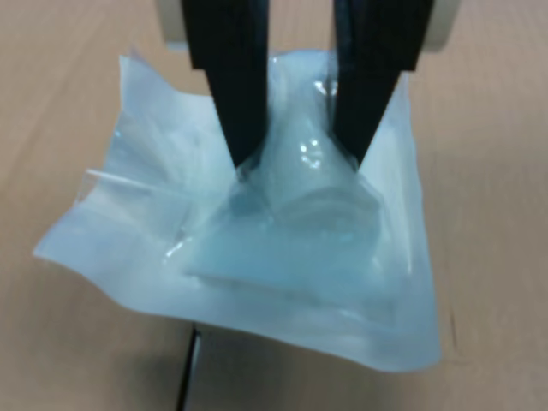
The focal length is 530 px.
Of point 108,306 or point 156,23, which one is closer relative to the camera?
point 108,306

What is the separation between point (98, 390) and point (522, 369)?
0.367 ft

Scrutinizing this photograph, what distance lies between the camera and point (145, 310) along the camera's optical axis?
144 millimetres

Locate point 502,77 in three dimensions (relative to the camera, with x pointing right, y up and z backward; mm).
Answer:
(95, 54, -225)

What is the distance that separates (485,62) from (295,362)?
0.534 feet

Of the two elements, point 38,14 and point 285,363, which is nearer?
point 285,363

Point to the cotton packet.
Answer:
[291,257]

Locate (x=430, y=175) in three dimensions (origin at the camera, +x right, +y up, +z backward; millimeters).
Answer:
(54, 10, -187)

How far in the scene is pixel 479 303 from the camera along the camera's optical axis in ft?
0.508

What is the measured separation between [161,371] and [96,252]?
0.038 metres

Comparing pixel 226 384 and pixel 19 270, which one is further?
pixel 19 270

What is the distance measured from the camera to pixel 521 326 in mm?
150

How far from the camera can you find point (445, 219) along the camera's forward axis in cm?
17.4

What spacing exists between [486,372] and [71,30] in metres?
0.218

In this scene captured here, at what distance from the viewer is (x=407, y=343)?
135mm

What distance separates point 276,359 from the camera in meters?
0.141

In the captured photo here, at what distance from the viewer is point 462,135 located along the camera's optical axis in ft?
0.659

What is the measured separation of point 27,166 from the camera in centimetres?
18.6
